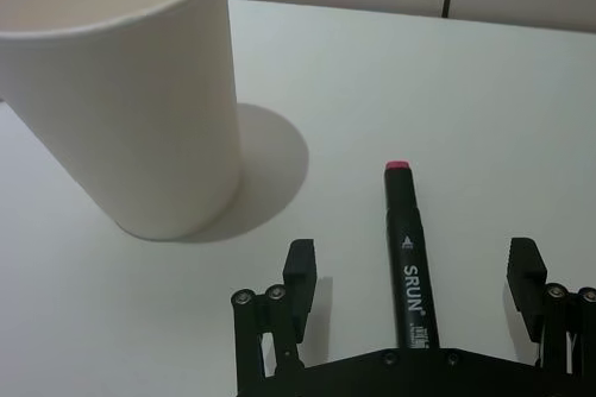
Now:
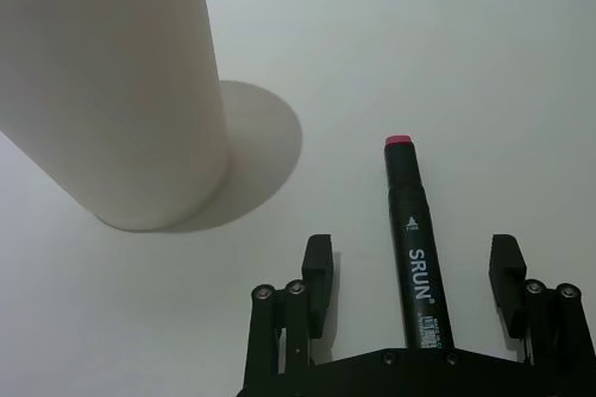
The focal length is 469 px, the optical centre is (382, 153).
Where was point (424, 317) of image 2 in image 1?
[415, 327]
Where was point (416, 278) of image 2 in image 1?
[410, 292]
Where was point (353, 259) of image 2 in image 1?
[352, 272]
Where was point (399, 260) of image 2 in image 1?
[394, 275]
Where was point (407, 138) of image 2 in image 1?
[405, 164]
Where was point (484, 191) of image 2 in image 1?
[476, 214]
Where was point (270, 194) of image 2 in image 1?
[277, 210]
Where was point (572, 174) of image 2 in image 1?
[559, 200]
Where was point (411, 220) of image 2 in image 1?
[406, 239]
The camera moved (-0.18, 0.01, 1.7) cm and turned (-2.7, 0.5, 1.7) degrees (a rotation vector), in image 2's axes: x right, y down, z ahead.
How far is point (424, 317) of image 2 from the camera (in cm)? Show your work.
In image 1: (415, 327)
Lens distortion: small
Corrected for the turn = (415, 327) rotated by (2.7, -0.5, -1.7) degrees = (415, 301)
Parallax in y = 301 - 317 = -16 px
Pixels from centre = 301 - 153 = 148 px
Depth = (focal length * move down - pixels from centre * move ahead) / parallax = (469 * 0.01 - 148 * 1.7) / (-16) = (4.69 - 251.6) / (-16) = -246.91 / (-16) = 15.4 cm
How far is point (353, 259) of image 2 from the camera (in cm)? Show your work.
In image 1: (352, 272)
Lens distortion: small
Corrected for the turn = (352, 272) rotated by (2.7, -0.5, -1.7) degrees = (351, 250)
Parallax in y = 250 - 259 = -9 px, too small to triangulate
Depth ≈ 18.0 cm
